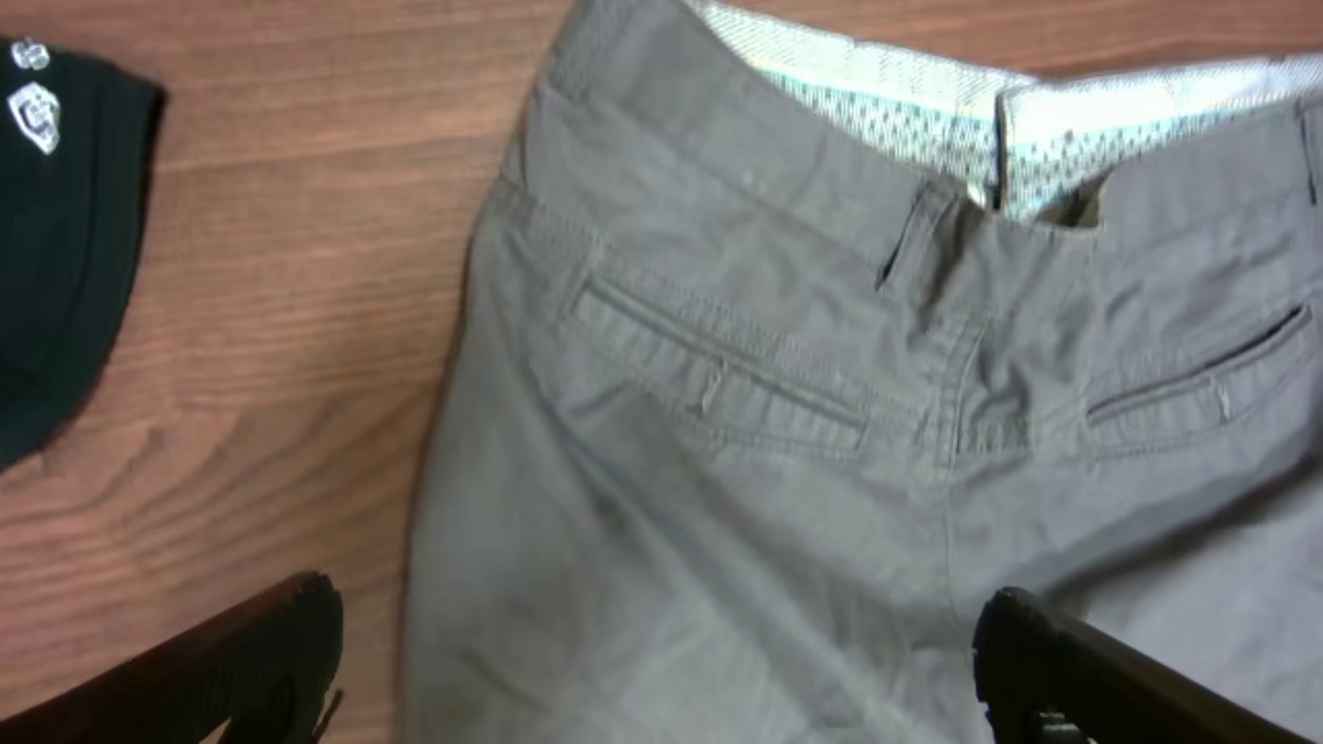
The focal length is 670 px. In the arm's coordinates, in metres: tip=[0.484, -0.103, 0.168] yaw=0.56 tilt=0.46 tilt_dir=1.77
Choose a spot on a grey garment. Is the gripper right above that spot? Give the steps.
Grey garment: at (842, 401)
Going straight down, the gripper lands at: (584, 447)
Offset right in the image ≈ 0.108 m
Offset up in the image ≈ 0.017 m
Image right, in the arm's axes = (cos(yaw), sin(yaw)) = (cos(0.56), sin(0.56)) = (0.847, 0.531)
Image up, in the arm's axes = (-sin(yaw), cos(yaw)) = (-0.531, 0.847)
Move = offset right · image right + offset up · image up = 0.108 · (0.847, 0.531) + 0.017 · (-0.531, 0.847) = (0.082, 0.072) m
Goal = tip + move = (0.484, -0.103) + (0.082, 0.072) = (0.566, -0.031) m
Distance to move = √(0.082² + 0.072²) = 0.109 m
Lined up (within 0.02 m)? 0.109 ≥ 0.02, so no
